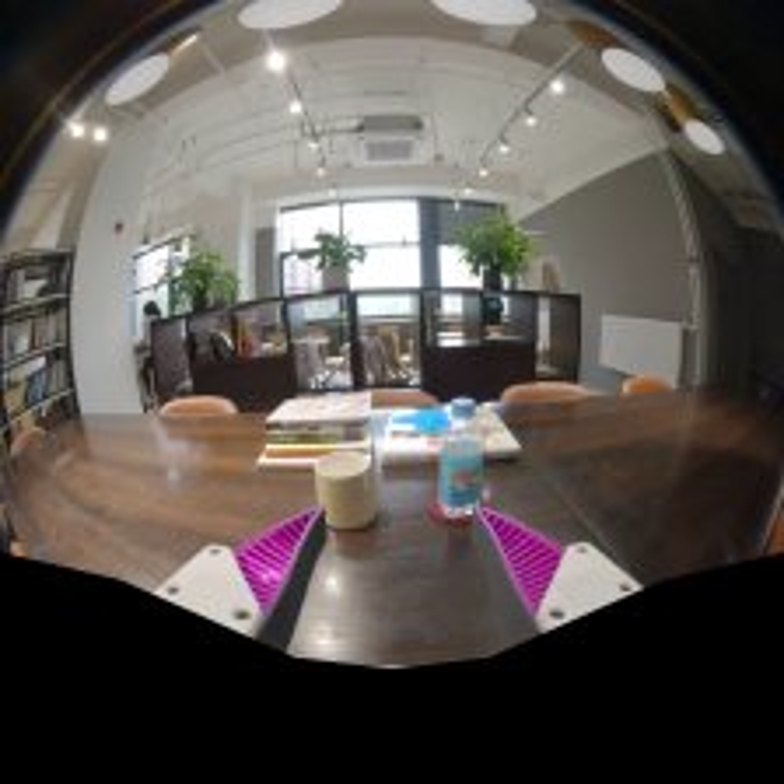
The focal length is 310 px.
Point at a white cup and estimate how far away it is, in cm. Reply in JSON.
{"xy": [344, 481], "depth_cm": 38.6}
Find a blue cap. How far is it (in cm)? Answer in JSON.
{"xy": [460, 407], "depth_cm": 38.0}
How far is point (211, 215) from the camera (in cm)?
470.8
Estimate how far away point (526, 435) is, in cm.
69.8
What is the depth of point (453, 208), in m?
5.668
